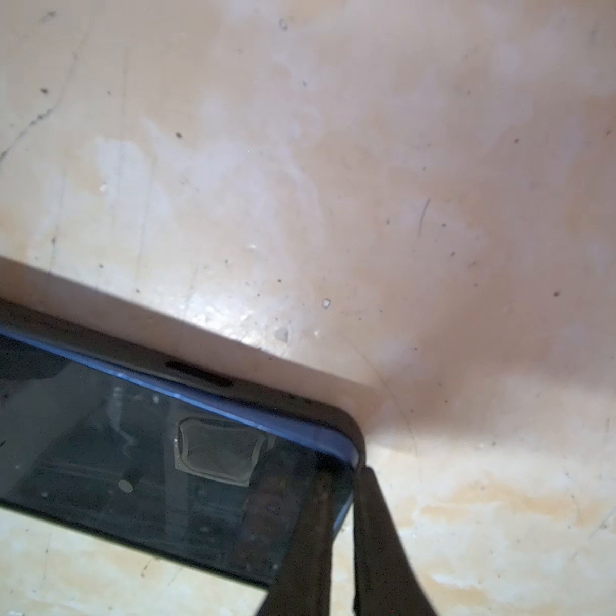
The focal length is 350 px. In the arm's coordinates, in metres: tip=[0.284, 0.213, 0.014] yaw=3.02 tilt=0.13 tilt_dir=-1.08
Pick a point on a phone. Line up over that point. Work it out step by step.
Phone: at (50, 420)
Spot straight below the gripper: (341, 453)
Gap right in the picture ≈ -0.085 m
Gap up in the picture ≈ 0.015 m
Picture right, in the arm's axes = (cos(yaw), sin(yaw)) = (cos(3.02), sin(3.02)) = (-0.993, 0.121)
Picture up, in the arm's axes = (-sin(yaw), cos(yaw)) = (-0.121, -0.993)
Move = gap right · picture right + gap up · picture up = -0.085 · (-0.993, 0.121) + 0.015 · (-0.121, -0.993) = (0.083, -0.025) m
New position = tip + move = (0.284, 0.213) + (0.083, -0.025) = (0.367, 0.188) m
Distance to move = √(0.083² + (-0.025)²) = 0.087 m
Already lined up (within 0.02 m)? 0.087 ≥ 0.02, so no
